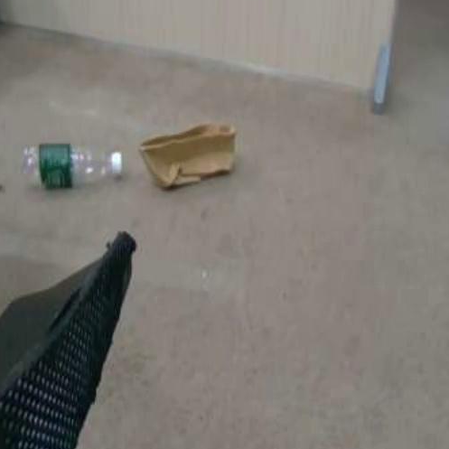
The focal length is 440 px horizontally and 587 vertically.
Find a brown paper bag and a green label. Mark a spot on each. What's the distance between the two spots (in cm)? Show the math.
Brown paper bag: pixel (192, 155), depth ~ 89.2 cm
Green label: pixel (57, 175), depth ~ 81.8 cm
Offset in the image plane ~ 24.0 cm
Depth offset = 89.2 - 81.8 = 7.4 cm
Total distance = sqrt(offset in the image plane**2 + depth offset**2) = sqrt(24.0**2 + 7.4**2) = 25.1 cm
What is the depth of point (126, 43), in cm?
139.5
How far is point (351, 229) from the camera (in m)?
0.851
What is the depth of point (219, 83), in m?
1.282
